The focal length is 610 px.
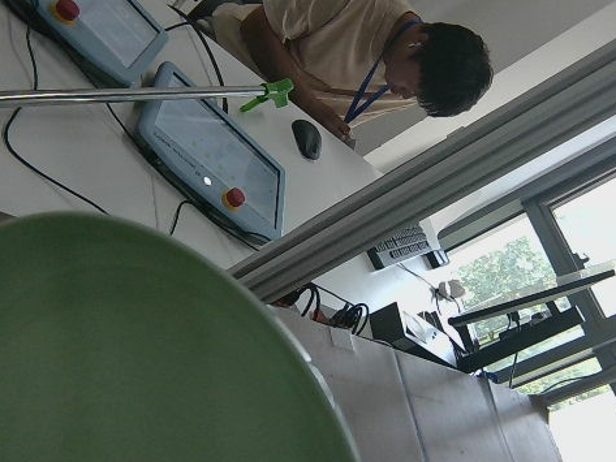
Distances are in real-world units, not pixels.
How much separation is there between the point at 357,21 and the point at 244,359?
1.509 meters

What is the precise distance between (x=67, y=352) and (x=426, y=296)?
1.413 metres

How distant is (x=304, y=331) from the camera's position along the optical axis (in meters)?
0.787

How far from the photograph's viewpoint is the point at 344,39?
161.0 cm

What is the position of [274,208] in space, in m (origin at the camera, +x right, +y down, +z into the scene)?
(-0.058, -0.038, 1.056)

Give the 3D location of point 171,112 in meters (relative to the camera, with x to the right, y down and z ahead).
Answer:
(-0.208, -0.181, 0.938)

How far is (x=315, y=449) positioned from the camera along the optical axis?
194mm

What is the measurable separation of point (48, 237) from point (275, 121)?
1.134 m

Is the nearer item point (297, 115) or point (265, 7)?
point (297, 115)

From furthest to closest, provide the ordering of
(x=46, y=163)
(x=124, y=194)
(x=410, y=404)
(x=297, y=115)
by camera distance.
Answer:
1. (x=297, y=115)
2. (x=410, y=404)
3. (x=124, y=194)
4. (x=46, y=163)

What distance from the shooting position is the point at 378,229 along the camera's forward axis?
0.586 meters

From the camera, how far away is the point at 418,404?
963 mm

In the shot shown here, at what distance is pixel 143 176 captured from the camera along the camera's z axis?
2.791 ft

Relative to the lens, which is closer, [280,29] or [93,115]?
[93,115]

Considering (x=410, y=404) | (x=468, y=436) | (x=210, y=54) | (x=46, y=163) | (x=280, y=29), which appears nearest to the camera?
(x=46, y=163)

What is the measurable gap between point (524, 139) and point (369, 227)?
0.163 m

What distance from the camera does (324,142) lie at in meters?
1.506

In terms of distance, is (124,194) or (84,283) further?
(124,194)

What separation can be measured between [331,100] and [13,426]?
1.583 metres

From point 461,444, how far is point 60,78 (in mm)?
844

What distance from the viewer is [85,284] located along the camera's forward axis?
0.211 meters

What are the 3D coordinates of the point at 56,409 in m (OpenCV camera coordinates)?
(-0.085, 0.060, 0.207)

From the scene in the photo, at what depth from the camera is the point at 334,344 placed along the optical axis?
0.834 metres
